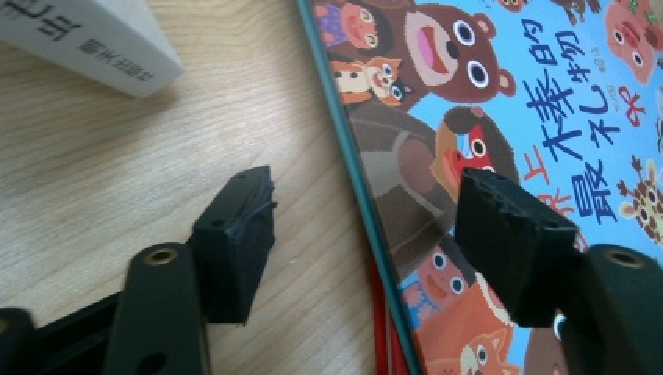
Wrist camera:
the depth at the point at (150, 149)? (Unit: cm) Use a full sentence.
The distance from the camera to the point at (150, 149) is 9.7 centimeters.

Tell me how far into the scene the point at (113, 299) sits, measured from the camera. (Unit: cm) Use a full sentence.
The estimated depth of the point at (113, 299) from the camera is 6.2 centimeters.

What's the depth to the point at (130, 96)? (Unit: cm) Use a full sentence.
Measured from the camera, the point at (130, 96) is 9.9 centimeters away.

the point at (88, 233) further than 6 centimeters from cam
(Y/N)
Y.

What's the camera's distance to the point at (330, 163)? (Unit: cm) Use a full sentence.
The point at (330, 163) is at a depth of 11.9 centimeters.

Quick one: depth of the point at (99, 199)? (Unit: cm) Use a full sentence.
The distance from the camera to the point at (99, 199) is 8.9 centimeters.

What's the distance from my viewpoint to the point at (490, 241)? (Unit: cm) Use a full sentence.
Seen from the camera, the point at (490, 241) lies at a depth of 7.9 centimeters.

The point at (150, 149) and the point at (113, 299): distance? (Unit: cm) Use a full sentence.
The segment joining the point at (150, 149) and the point at (113, 299) has a length of 4.8 centimeters.

